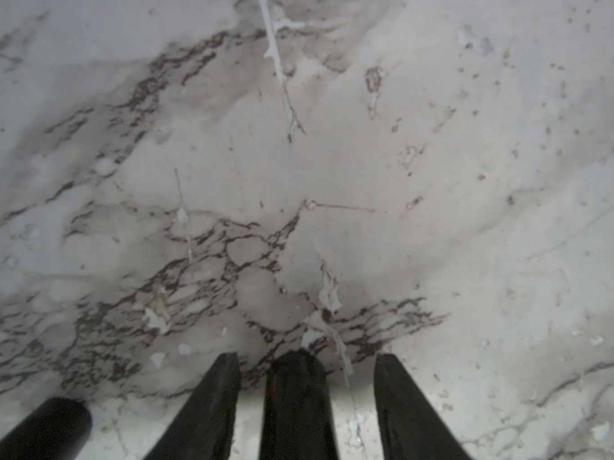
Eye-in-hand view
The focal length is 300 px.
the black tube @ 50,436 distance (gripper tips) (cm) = 7
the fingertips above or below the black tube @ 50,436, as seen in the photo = above
